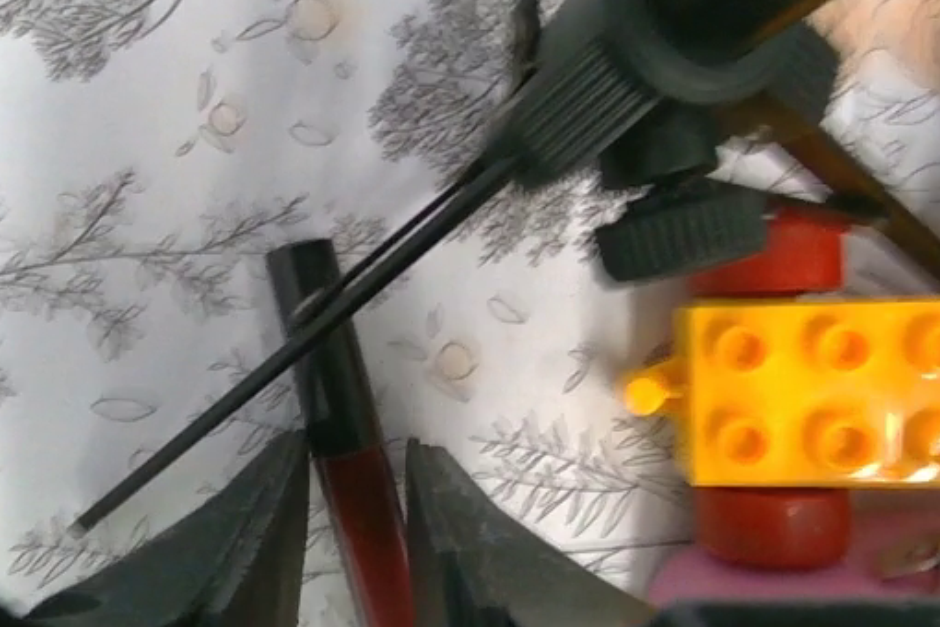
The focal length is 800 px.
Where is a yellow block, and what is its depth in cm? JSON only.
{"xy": [878, 390], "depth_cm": 13.2}
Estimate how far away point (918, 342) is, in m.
0.129
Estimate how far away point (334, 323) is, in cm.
14.2
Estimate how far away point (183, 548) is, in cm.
8.2
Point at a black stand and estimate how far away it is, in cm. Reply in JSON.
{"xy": [693, 11], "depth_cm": 8.1}
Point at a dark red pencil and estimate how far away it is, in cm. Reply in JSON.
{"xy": [330, 362], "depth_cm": 14.4}
